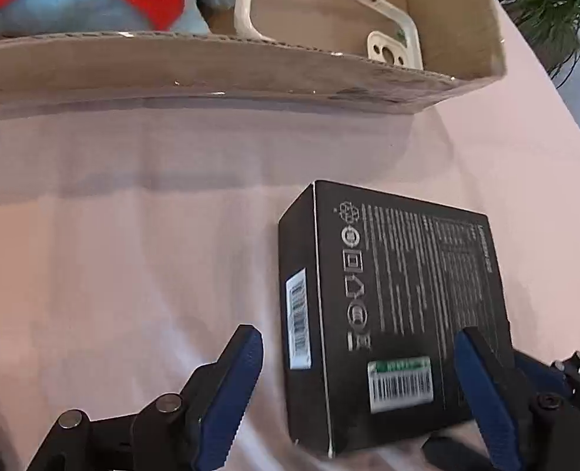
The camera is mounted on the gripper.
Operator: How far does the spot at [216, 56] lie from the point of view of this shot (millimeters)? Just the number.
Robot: 122
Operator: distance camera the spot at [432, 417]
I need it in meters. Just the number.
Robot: 0.130
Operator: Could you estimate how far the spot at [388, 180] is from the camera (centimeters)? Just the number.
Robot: 22.3
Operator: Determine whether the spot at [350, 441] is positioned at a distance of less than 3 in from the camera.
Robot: no
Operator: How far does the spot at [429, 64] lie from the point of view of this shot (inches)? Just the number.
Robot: 9.2
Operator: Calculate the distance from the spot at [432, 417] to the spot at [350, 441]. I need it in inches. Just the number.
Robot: 1.6
